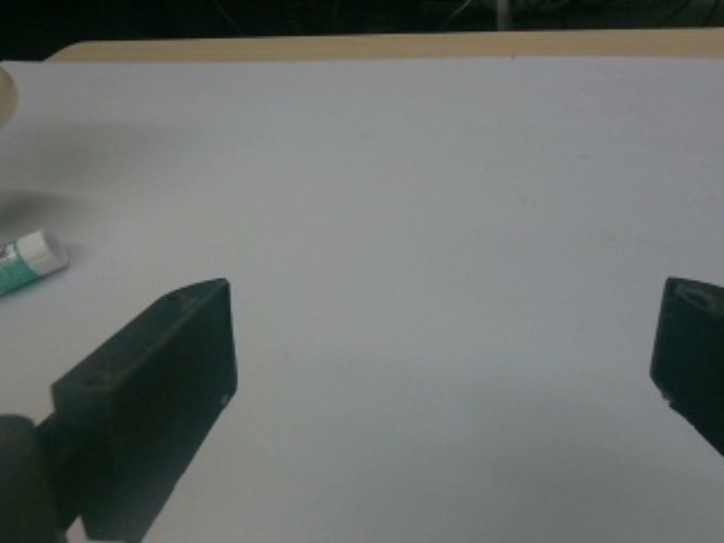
Between the point at (654, 193) and the point at (408, 376), how far is it? Measure in cm. No need to be exact.
Answer: 17 cm
how about the point at (621, 44), is it farther than 90 cm from the camera
(yes/no)
Answer: no
For the log: distance between the point at (621, 44) and the point at (449, 326)? Measure in cm. No need to be exact.
Answer: 33 cm
